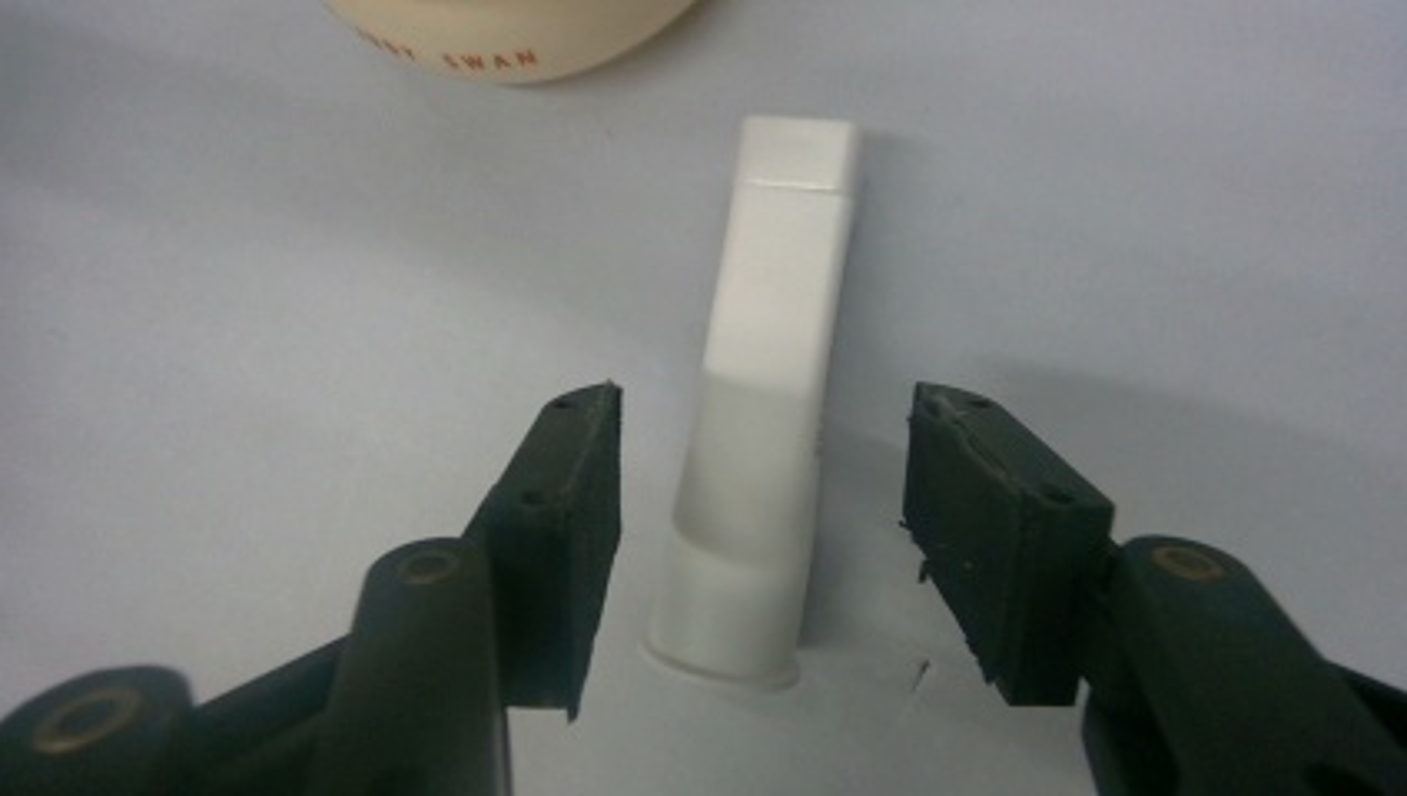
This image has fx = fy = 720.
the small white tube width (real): 2 centimeters
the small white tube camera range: 11 centimeters
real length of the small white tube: 9 centimeters
